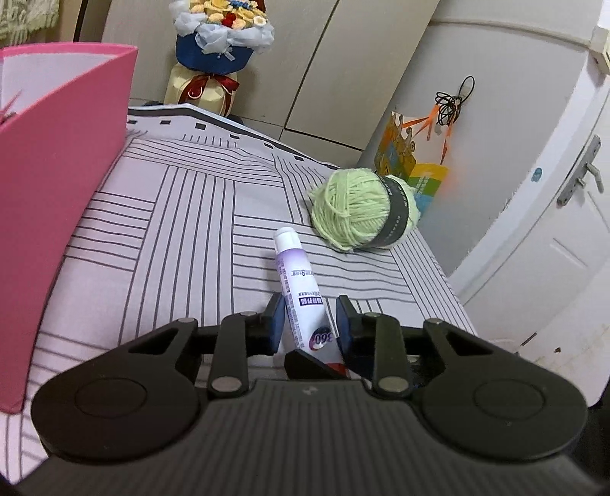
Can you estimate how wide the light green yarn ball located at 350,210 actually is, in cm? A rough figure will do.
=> 7
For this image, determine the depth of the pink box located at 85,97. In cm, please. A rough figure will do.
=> 12
